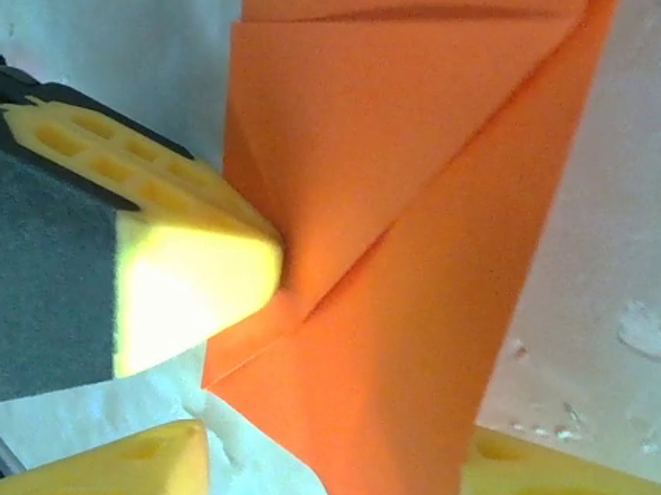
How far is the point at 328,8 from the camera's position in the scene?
0.122 metres

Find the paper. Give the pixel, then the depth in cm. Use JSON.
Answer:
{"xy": [440, 153], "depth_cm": 10.7}

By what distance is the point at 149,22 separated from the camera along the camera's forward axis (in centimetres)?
16.9

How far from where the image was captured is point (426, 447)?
11.7 cm

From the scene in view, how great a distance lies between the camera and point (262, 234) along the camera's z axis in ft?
0.429

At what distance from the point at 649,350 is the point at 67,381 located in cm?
10.3

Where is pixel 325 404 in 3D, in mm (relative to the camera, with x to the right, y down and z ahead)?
(-1, 34, 135)

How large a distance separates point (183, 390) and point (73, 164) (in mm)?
86

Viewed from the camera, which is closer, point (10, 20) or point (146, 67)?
point (146, 67)

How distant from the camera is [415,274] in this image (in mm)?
114

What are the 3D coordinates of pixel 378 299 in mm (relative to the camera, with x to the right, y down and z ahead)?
(9, 10, 121)

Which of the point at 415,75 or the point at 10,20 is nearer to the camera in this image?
the point at 415,75

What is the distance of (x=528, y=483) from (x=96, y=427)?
7.43 inches

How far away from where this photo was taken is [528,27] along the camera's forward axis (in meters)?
0.094

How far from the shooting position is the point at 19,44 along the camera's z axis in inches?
9.39

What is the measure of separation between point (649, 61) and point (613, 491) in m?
0.056

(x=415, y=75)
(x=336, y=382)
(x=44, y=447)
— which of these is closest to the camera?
(x=415, y=75)

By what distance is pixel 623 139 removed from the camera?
0.284 ft
